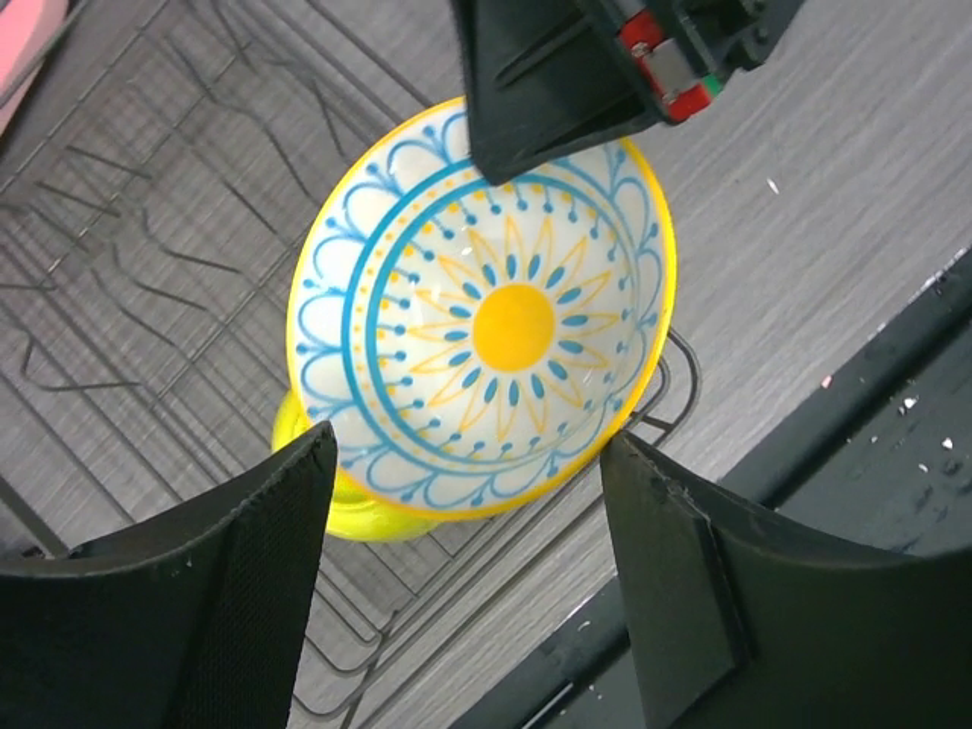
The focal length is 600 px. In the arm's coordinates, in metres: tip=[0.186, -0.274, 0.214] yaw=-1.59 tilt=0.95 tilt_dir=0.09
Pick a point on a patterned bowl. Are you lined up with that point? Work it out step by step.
Patterned bowl: at (509, 325)
Spot straight below the gripper: (495, 433)
Error right in the image ≈ 0.003 m
Error up in the image ≈ 0.036 m
Image right, in the arm's axes = (cos(yaw), sin(yaw)) = (cos(-1.59), sin(-1.59)) = (-0.019, -1.000)
Image up, in the arm's axes = (-sin(yaw), cos(yaw)) = (1.000, -0.019)
Move = error right * image right + error up * image up = 0.003 * (-0.019, -1.000) + 0.036 * (1.000, -0.019) = (0.036, -0.004) m
Target = tip + move = (0.186, -0.274) + (0.036, -0.004) = (0.222, -0.278) m
Distance to move = sqrt(0.036^2 + (-0.004)^2) = 0.036 m
Lined up (within 0.02 m)? 0.036 >= 0.02, so no
